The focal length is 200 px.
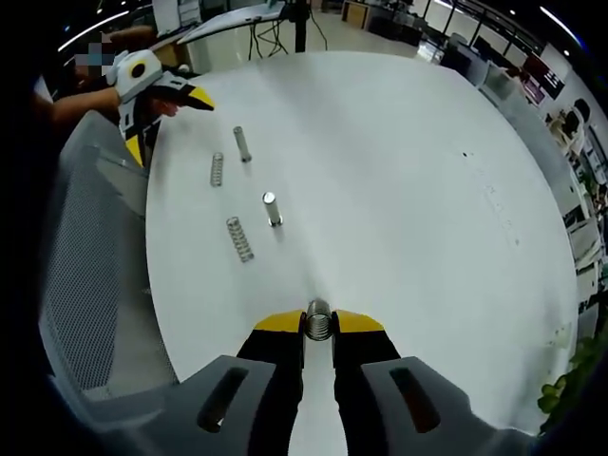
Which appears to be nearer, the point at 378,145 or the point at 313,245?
the point at 313,245

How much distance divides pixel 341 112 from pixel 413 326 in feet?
1.168

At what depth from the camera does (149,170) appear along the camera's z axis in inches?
10.51

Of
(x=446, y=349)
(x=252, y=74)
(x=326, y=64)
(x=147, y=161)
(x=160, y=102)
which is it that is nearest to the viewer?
(x=446, y=349)

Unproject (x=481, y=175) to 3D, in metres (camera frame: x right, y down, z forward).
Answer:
(0.356, -0.103, 0.302)

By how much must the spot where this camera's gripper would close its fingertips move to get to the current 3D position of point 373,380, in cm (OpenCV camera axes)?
(1.5, -1.4, -8.0)

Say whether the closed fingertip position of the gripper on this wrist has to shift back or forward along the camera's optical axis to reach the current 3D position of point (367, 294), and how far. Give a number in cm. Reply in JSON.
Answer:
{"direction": "forward", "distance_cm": 8.2}

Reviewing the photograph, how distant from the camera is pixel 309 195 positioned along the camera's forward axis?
0.825 ft

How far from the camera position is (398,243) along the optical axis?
0.763 ft

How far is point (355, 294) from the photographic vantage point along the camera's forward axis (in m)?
0.207

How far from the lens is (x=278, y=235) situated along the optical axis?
22.9 centimetres

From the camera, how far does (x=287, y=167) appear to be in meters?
0.267

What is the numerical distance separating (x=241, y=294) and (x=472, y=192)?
40.3cm

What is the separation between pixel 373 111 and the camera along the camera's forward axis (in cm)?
33.5

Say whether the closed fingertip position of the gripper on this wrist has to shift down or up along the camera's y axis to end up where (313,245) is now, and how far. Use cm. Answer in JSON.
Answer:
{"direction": "up", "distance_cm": 3.8}

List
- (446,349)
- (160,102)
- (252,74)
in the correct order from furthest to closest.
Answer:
(252,74), (160,102), (446,349)

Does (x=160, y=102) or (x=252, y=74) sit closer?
(x=160, y=102)

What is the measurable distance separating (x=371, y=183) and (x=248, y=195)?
0.544ft

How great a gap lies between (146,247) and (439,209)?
429mm

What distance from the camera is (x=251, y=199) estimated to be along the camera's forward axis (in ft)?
0.803

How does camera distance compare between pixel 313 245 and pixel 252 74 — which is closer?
pixel 313 245

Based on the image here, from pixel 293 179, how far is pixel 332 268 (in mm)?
125

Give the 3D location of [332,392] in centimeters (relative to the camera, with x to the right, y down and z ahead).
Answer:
(2.3, 18.3, 16.0)

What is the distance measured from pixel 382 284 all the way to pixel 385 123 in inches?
11.13

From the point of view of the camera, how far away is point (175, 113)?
24.5 cm

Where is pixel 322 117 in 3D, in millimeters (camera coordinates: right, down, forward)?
(19, -186, 315)

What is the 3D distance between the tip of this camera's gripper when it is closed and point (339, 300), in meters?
0.085
